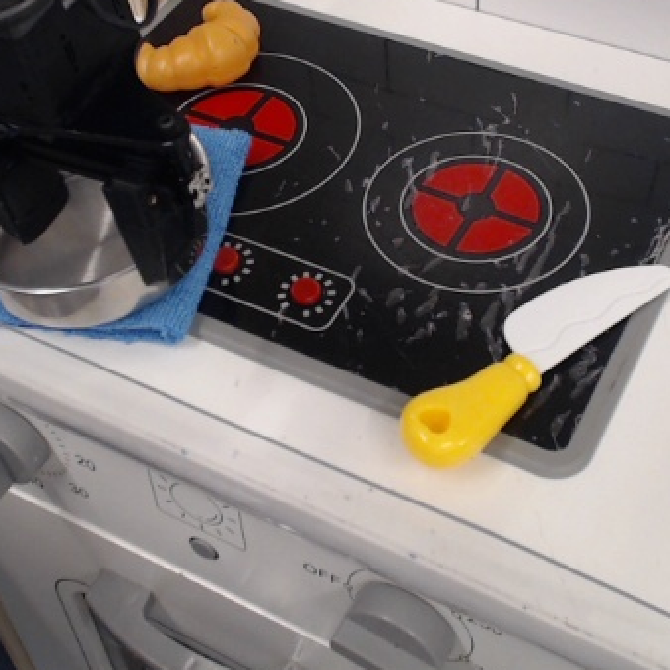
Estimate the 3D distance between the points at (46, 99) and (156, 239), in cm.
5.4
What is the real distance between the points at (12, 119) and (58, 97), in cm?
1.9
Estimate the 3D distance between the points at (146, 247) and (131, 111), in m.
0.04
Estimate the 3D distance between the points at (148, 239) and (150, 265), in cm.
1.6
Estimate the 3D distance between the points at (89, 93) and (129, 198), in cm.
3.5
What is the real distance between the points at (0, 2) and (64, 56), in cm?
3.1
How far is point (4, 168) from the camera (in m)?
0.40
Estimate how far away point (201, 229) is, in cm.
39.7
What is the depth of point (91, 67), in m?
0.36
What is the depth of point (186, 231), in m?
0.40
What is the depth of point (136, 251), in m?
0.38
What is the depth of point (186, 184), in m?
0.36
